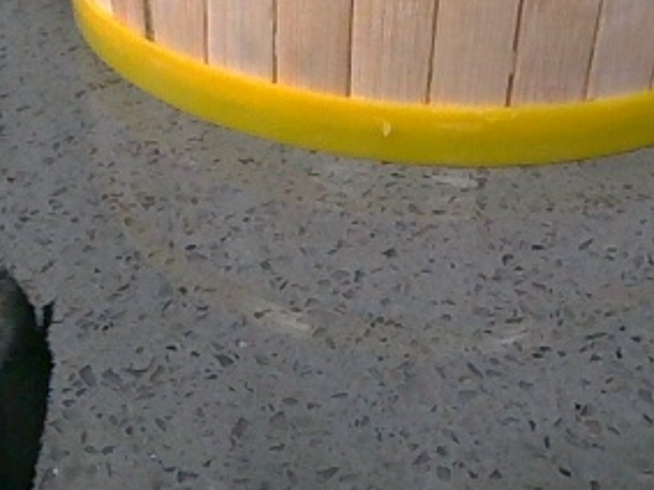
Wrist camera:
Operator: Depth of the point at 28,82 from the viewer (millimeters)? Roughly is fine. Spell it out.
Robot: two hundred thirty-eight millimetres
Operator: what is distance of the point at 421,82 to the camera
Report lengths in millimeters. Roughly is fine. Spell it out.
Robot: one hundred ninety-nine millimetres
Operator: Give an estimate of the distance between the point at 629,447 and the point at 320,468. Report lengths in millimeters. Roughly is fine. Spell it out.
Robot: fifty millimetres
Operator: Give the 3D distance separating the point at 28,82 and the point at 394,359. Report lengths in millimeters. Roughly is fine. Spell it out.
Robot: one hundred thirty-two millimetres
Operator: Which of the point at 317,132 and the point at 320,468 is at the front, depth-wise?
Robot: the point at 320,468
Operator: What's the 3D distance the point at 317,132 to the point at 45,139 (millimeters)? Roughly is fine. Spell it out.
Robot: sixty-four millimetres
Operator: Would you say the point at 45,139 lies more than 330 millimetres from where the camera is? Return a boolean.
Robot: false
